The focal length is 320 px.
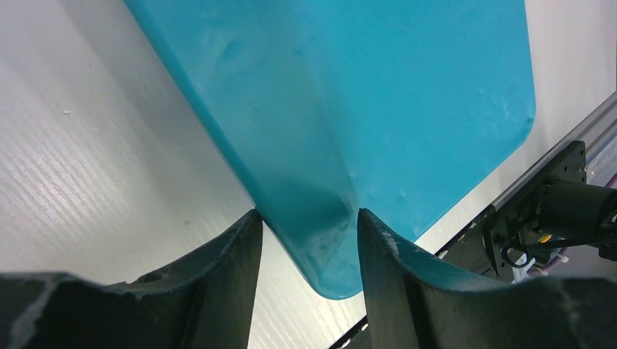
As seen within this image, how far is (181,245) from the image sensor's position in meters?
0.177

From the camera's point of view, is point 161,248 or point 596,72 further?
point 596,72

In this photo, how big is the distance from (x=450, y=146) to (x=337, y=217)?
7.6cm

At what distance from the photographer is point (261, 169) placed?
123mm

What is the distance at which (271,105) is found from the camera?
0.391 ft

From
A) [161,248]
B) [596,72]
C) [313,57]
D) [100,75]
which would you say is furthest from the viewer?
[596,72]

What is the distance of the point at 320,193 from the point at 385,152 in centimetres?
3.8

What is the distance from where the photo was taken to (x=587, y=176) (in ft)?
1.344

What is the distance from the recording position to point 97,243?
156 mm

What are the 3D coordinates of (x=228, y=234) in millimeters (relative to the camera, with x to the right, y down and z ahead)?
(-30, 20, 109)

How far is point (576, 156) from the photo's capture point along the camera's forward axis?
14.92 inches

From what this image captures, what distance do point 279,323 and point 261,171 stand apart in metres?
0.143

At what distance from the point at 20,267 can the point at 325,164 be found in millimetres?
148

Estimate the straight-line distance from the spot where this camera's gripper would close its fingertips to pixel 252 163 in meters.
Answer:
0.043

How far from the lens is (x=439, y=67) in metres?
0.153

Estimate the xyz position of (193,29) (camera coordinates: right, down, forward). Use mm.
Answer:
(-39, -48, 102)

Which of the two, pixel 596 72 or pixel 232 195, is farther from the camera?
pixel 596 72

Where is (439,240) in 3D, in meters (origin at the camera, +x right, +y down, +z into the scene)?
(0.117, 0.060, 0.291)

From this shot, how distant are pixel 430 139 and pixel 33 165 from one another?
0.187 meters

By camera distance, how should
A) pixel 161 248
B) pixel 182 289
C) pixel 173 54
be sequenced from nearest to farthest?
pixel 182 289 → pixel 173 54 → pixel 161 248

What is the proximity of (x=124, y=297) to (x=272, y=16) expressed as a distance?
4.03 inches

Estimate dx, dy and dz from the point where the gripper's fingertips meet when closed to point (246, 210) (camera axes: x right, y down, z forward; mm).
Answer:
(-39, 3, 44)

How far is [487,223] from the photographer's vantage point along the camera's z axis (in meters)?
0.322

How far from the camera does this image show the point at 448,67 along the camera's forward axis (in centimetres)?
15.6

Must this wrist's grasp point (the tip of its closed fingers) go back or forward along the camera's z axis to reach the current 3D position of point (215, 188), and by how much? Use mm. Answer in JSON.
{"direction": "forward", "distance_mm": 32}

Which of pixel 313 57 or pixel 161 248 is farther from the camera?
pixel 161 248

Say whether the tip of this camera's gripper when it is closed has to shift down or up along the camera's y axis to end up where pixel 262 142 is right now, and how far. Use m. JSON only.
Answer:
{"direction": "up", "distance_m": 0.031}
